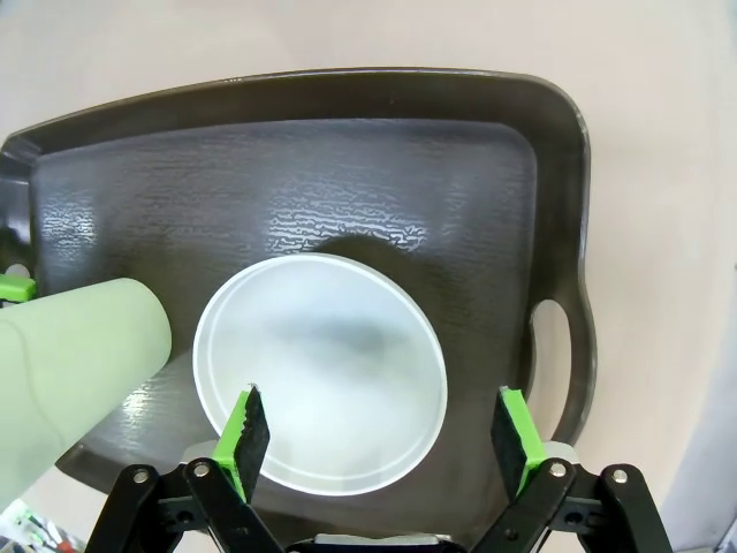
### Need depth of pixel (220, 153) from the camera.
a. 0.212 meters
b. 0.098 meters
a

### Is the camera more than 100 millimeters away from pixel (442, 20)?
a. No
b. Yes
b

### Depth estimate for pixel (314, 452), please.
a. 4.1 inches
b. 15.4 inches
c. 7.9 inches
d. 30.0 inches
c

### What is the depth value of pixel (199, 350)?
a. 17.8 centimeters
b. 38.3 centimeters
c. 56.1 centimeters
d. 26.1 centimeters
a

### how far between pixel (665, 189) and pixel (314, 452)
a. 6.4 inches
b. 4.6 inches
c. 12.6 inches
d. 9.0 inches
d

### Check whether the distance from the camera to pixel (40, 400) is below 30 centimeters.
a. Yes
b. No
a

